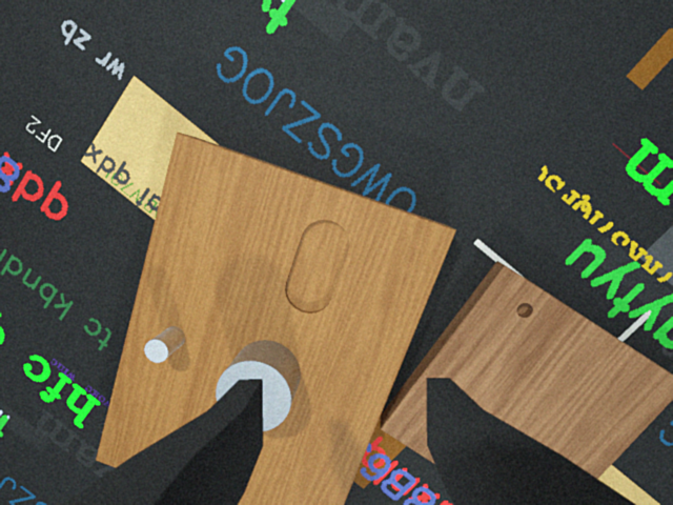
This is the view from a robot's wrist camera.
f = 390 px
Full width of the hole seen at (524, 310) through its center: 0.3 inches
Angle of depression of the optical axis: 79°
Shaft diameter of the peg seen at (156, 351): 0.5 inches
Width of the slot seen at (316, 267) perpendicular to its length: 1.0 inches
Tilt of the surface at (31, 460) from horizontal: 0°
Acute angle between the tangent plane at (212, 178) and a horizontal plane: 0°
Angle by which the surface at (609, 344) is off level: 0°
